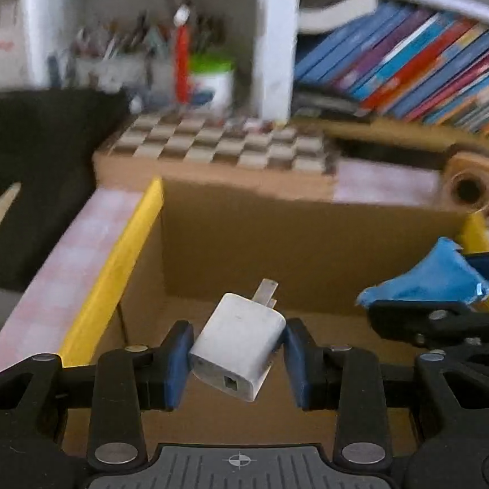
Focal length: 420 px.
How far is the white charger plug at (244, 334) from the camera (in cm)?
13.8
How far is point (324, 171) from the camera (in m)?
0.47
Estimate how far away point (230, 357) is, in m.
0.13
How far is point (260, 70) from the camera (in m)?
0.56
